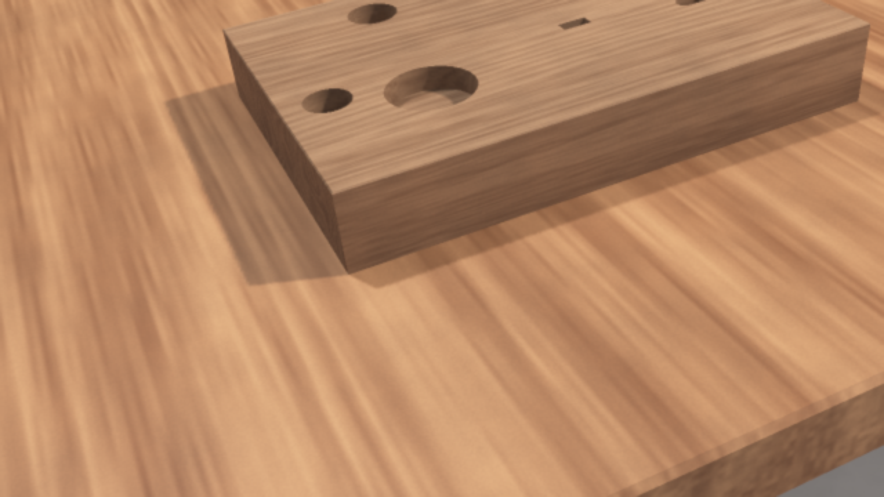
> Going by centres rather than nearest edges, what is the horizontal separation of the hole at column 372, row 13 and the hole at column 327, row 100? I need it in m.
0.073
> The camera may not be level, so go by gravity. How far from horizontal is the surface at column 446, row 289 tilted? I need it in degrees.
0
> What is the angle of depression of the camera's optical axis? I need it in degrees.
36
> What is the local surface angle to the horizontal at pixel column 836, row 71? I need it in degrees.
90
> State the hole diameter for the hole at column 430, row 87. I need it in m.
0.033
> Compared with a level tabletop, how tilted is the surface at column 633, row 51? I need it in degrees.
0
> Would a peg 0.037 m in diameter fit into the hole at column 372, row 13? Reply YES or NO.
NO.
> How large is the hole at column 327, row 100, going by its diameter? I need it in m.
0.018
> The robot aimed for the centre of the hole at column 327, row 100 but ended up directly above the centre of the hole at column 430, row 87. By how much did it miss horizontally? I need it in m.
0.036
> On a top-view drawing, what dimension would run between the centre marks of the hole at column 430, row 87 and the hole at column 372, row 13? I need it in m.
0.074
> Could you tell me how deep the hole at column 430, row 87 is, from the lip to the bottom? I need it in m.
0.009
